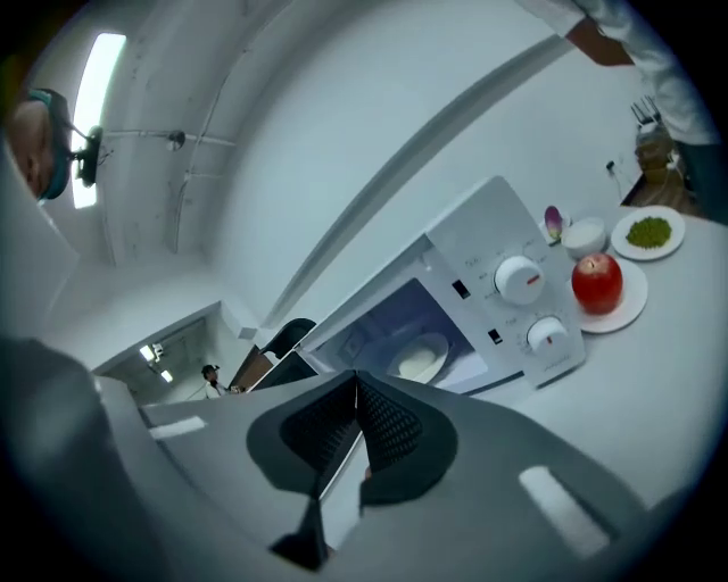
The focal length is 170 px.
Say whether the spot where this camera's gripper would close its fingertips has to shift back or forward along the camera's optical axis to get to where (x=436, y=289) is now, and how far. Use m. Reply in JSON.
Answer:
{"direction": "forward", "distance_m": 0.079}

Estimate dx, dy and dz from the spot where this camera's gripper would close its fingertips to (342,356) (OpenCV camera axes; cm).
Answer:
(-4.0, 12.3, 32.2)

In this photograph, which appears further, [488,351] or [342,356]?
[342,356]

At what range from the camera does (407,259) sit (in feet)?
0.601

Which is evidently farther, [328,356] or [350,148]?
[350,148]

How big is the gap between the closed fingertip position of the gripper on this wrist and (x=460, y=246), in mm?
128

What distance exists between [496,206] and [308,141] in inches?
60.95

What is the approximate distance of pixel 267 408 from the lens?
6.0 centimetres

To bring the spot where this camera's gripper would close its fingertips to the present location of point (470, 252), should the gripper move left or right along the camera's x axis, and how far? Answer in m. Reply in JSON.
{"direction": "right", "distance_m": 0.098}

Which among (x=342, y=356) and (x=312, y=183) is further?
(x=312, y=183)

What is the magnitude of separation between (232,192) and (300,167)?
100.0 cm

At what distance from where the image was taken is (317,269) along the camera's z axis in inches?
63.94

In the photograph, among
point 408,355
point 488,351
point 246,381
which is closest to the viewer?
point 488,351

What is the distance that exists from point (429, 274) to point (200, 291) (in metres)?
2.791

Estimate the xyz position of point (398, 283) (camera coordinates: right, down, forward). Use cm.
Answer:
(4.4, -0.6, 20.0)

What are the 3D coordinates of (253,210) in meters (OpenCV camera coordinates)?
(-1.089, -0.788, 1.481)

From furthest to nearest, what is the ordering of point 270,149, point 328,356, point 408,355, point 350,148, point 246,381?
point 246,381 → point 270,149 → point 350,148 → point 328,356 → point 408,355

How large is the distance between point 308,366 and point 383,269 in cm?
27.1

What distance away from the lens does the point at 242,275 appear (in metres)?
1.875

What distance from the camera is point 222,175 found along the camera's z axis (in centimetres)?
146.9

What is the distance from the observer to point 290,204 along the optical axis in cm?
132.2

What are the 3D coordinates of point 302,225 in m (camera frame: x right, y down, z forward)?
(-0.498, -0.534, 1.360)

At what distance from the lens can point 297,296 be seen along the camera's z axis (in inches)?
72.48

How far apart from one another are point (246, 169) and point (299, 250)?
1.074 m

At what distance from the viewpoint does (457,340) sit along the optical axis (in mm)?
304

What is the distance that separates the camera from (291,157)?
1.163 meters

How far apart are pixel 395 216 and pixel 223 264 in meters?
2.253
